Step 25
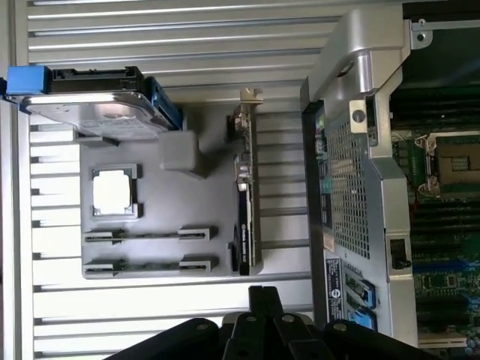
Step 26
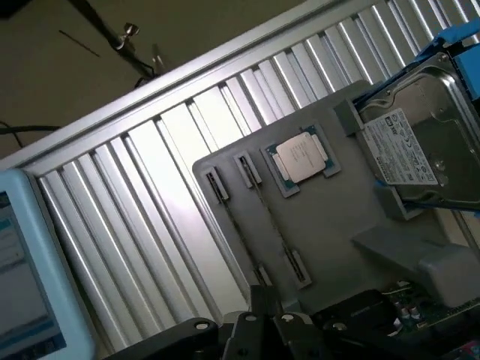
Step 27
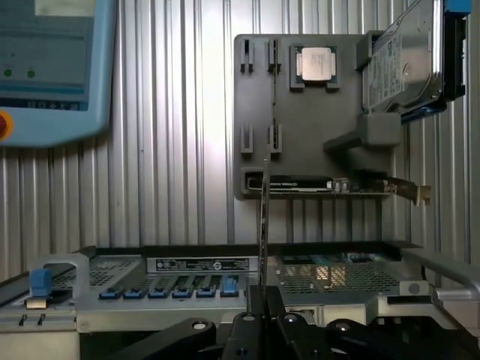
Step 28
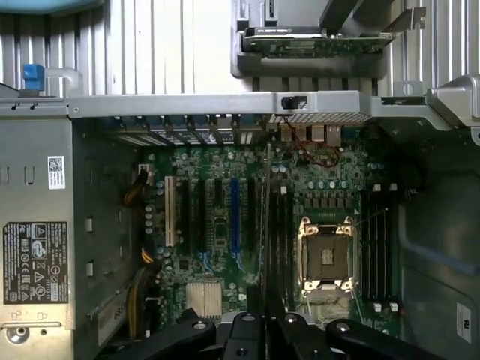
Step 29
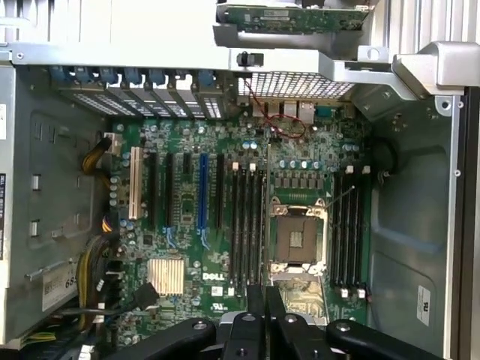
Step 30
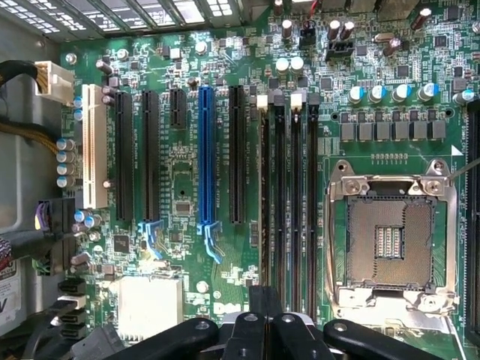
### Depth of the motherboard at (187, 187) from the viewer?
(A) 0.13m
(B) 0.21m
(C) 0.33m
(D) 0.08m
(B)

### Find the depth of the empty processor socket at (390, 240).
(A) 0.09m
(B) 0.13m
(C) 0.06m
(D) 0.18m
(D)

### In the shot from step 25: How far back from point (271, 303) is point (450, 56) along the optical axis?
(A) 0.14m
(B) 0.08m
(A)

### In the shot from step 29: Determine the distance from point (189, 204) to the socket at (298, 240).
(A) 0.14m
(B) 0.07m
(A)

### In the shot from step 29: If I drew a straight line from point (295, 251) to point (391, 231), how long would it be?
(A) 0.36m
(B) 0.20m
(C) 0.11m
(C)

